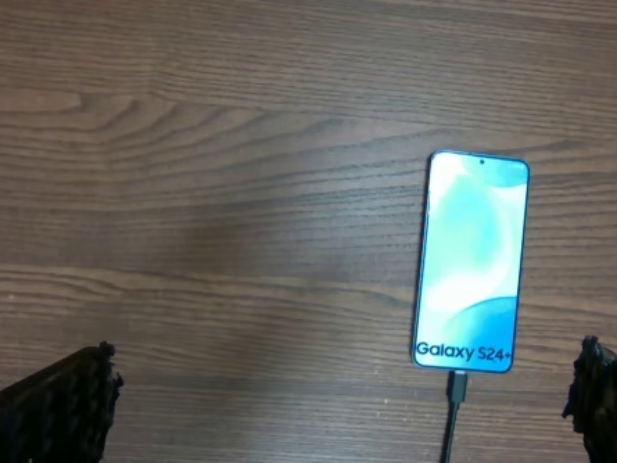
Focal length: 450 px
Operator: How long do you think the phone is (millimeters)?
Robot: 156
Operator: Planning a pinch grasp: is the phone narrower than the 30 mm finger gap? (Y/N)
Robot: N
